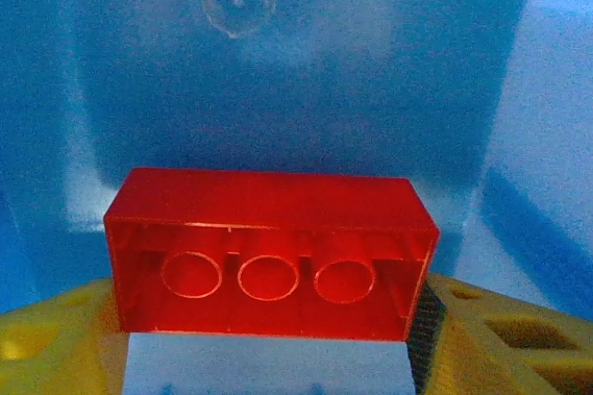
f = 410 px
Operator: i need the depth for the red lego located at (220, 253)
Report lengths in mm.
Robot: 84
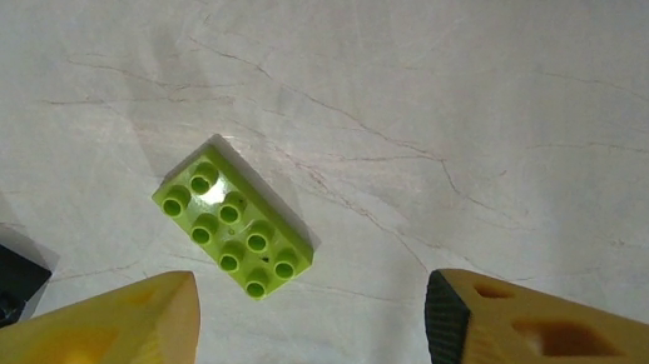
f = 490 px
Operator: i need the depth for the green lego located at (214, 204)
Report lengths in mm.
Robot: 195
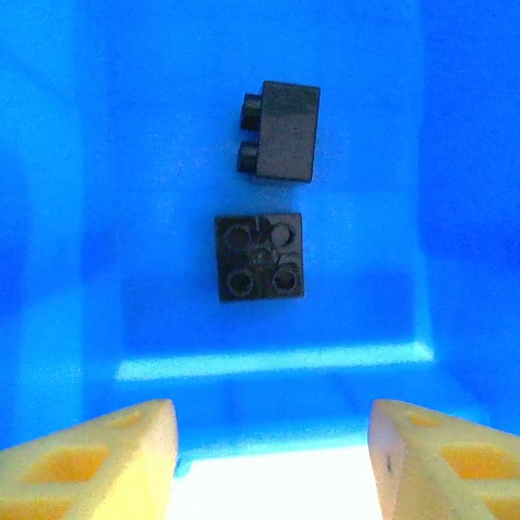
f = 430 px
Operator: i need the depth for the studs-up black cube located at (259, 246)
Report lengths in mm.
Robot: 155
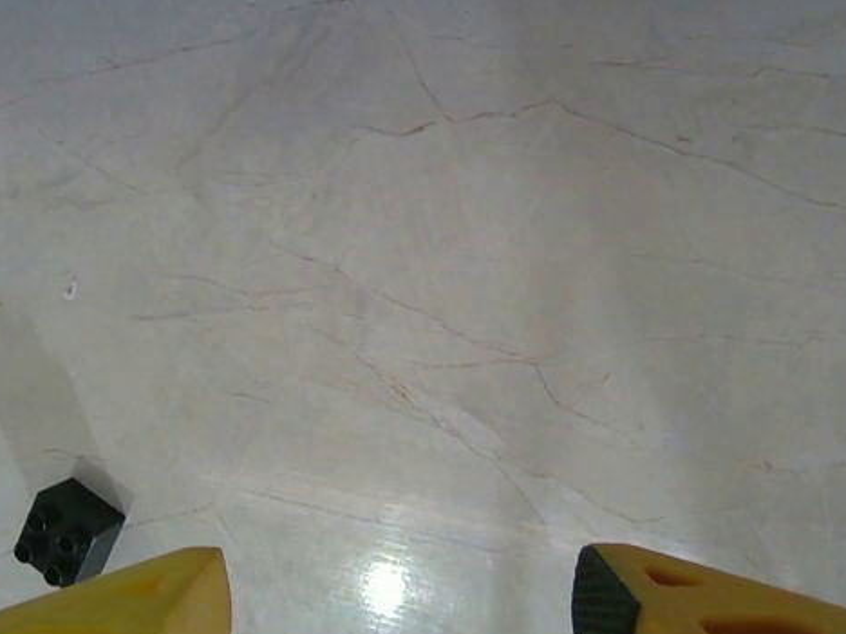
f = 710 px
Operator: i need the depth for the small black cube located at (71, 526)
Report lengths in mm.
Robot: 284
